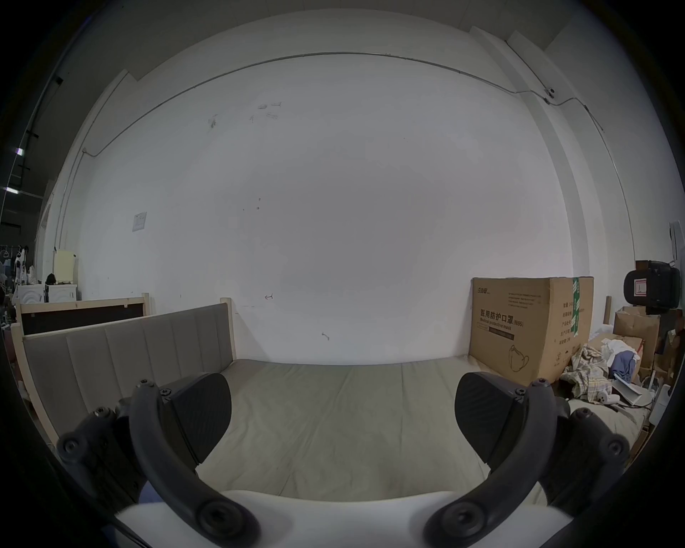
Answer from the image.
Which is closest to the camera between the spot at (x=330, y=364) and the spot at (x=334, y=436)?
the spot at (x=334, y=436)

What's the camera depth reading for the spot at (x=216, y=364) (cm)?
~87.0cm

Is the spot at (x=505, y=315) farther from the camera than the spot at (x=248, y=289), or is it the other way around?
the spot at (x=248, y=289)

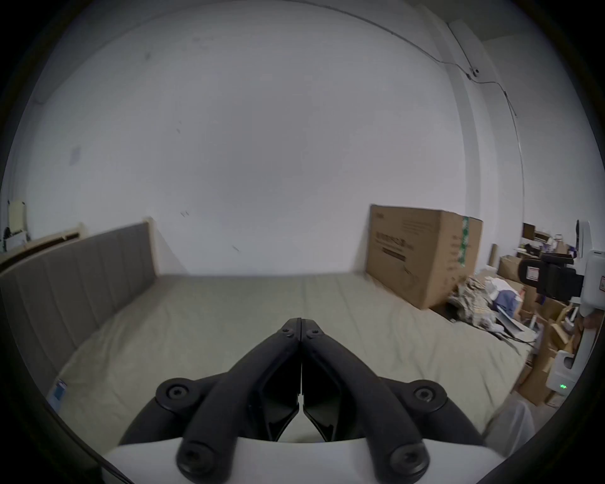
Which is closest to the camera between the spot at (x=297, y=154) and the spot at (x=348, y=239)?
the spot at (x=297, y=154)

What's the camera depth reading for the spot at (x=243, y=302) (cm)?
~77.8cm

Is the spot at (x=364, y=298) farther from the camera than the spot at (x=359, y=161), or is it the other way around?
the spot at (x=359, y=161)

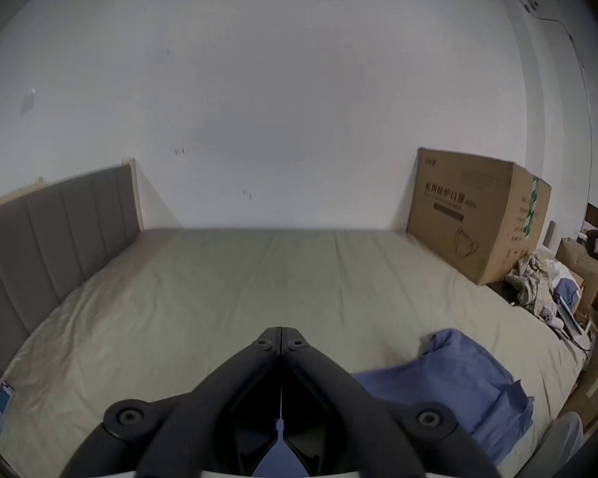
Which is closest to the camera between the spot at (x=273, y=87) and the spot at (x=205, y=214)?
the spot at (x=273, y=87)

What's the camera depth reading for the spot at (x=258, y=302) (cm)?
~55.4cm

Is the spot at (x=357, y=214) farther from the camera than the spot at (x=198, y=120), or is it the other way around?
the spot at (x=357, y=214)

